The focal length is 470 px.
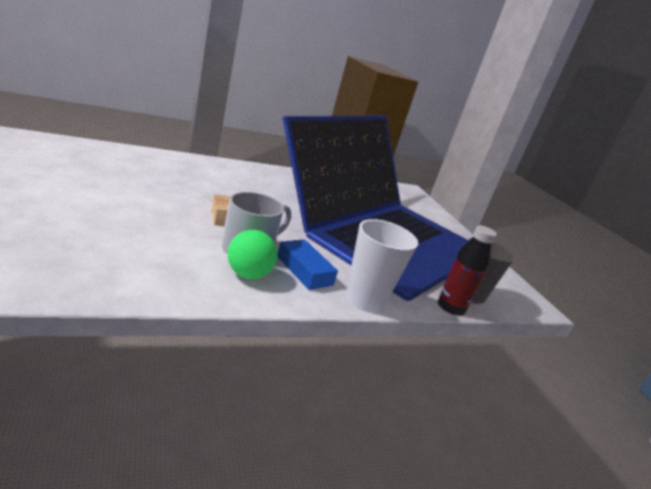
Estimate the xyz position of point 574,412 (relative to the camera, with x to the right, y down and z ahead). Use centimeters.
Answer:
(84.5, 56.9, 163.0)

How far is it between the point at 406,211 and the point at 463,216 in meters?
1.86

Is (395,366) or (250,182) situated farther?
(395,366)

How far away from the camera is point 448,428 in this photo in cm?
140.8

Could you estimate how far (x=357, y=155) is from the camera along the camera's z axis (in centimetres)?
95.2

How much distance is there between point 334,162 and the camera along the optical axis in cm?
89.3

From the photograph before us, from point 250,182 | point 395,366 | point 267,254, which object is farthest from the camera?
point 395,366

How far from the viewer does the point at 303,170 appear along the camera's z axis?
82.5 centimetres

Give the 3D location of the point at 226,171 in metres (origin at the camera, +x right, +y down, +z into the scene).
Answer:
(-0.211, -0.156, 1.003)

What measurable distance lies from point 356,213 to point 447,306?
0.947 ft

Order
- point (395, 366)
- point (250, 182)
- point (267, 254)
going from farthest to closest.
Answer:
1. point (395, 366)
2. point (250, 182)
3. point (267, 254)

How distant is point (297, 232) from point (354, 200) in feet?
0.52

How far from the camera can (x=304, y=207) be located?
821 millimetres

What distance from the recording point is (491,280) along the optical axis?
751 millimetres

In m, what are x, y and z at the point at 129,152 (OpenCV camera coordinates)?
(-0.399, -0.187, 0.953)

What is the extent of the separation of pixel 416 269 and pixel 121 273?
1.515 ft

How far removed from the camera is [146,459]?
1073 millimetres

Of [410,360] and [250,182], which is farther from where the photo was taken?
[410,360]

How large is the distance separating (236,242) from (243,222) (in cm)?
5.0

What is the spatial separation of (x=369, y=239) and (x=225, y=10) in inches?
66.66

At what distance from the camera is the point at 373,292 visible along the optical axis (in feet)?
2.14

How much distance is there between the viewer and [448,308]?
0.73 meters
